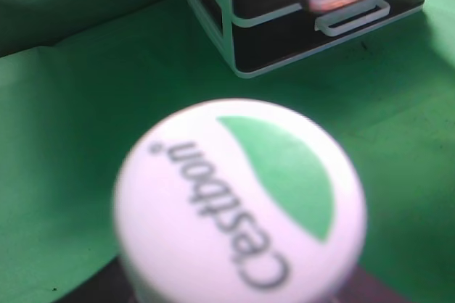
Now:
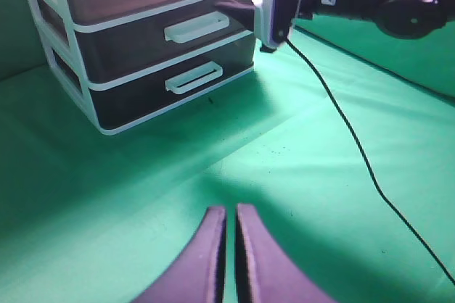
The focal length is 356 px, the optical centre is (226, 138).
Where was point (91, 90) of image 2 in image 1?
[234, 26]
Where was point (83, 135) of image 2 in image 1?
[217, 76]
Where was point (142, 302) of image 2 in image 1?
on the gripper
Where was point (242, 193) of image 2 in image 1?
[402, 170]
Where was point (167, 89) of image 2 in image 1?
[316, 29]
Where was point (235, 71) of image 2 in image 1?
[401, 9]
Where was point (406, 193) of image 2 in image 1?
out of view
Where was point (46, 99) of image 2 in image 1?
[181, 32]
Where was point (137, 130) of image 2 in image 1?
[275, 75]
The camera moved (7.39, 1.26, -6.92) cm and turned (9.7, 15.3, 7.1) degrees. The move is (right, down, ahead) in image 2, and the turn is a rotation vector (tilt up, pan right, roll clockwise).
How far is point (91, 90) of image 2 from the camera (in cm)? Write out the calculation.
Match in image 1: (234, 26)
Lens distortion: small
Corrected for the turn = (234, 26) rotated by (-9.7, -15.3, -7.1) degrees = (128, 93)
Shift in x = 128 - 91 = 37 px
Pixels from centre = 128 - 226 = -98 px
Depth = (focal length * move right - pixels from centre * move ahead) / shift = (356 * 7.39 - (-98) * (-6.92)) / 37 = (2630.84 - 678.16) / 37 = 1952.68 / 37 = 52.8 cm
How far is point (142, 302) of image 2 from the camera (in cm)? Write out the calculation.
Match in image 1: it moves with the camera, so can't triangulate
Depth: about 6.5 cm
